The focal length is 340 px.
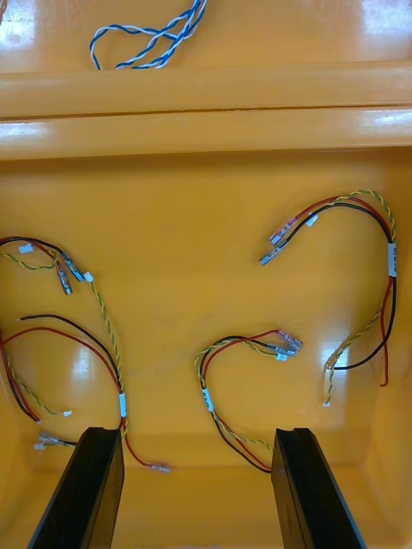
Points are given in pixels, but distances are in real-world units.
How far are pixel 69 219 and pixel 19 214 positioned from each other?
3.1 cm

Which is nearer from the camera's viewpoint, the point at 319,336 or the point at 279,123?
the point at 279,123

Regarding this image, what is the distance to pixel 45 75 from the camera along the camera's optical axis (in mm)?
132

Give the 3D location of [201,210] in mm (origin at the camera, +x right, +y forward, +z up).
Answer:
(2, 213, 40)

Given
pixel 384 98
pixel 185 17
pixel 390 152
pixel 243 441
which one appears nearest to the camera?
pixel 384 98

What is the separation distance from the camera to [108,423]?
28.2 centimetres

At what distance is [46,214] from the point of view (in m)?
0.213

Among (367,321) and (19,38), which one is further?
(367,321)

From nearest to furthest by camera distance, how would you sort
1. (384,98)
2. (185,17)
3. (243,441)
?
(384,98), (185,17), (243,441)

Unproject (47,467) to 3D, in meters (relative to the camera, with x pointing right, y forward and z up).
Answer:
(-0.136, 0.301, -0.174)

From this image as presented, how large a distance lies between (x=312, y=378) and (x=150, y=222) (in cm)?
17.3

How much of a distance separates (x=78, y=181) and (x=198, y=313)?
117mm

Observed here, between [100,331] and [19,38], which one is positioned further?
[100,331]

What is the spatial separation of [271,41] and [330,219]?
0.349 feet

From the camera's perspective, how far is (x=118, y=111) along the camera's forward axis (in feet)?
0.439

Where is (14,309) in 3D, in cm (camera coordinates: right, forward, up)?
(-13.1, 23.9, -2.5)

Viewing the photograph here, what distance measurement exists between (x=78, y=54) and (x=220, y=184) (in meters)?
0.103

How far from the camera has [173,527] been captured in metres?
0.265

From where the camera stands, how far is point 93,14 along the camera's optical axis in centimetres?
17.2

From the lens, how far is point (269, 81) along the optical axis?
0.130 m

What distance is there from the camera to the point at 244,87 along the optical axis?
0.429ft

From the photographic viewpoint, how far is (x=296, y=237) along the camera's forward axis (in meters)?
0.219

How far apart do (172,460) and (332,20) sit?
1.103 feet
